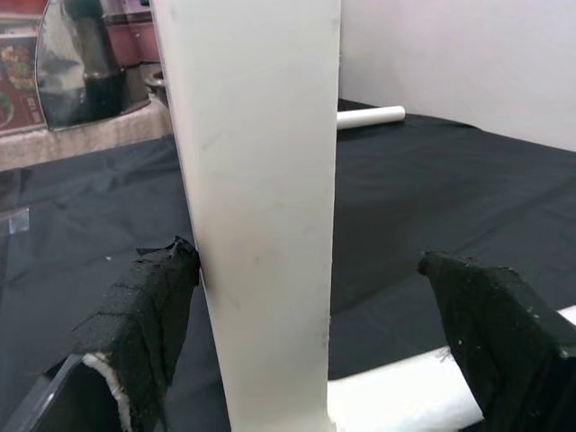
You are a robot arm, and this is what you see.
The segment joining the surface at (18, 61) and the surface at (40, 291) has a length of 66.1 cm.
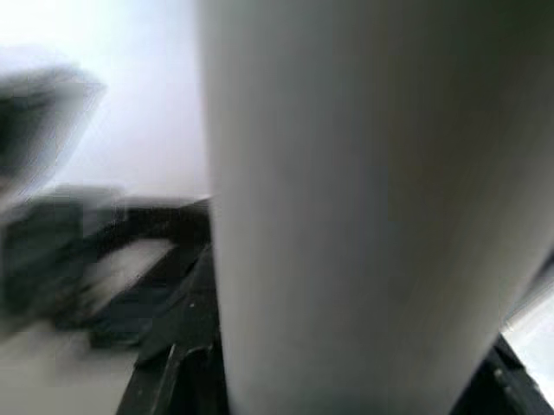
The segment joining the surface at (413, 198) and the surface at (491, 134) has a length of 1.2 cm.
